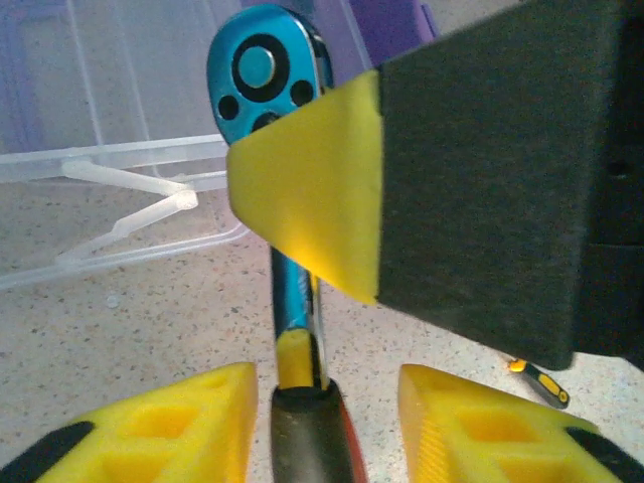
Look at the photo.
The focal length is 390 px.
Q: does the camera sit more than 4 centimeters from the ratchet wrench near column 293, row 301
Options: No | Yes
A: Yes
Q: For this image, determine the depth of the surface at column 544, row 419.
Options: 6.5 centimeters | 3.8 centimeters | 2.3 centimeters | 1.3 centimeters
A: 6.5 centimeters
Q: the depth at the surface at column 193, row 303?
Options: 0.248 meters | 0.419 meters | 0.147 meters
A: 0.248 meters
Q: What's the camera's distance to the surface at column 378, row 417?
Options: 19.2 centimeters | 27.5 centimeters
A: 27.5 centimeters
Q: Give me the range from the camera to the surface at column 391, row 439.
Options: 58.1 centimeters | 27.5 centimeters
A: 27.5 centimeters
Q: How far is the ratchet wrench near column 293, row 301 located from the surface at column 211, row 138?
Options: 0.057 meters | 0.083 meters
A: 0.083 meters
